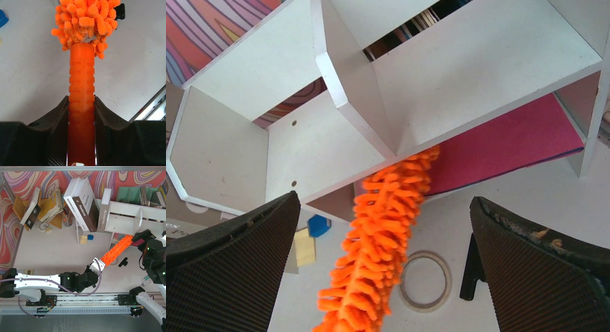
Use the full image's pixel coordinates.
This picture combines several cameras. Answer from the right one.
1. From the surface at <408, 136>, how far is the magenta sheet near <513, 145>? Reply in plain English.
Just about 14.6 cm.
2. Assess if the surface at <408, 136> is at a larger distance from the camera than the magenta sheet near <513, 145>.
No
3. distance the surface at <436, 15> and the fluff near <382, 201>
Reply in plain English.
I'd say 23.2 cm.
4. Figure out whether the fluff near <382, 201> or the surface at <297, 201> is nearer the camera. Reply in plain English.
The surface at <297, 201> is closest.
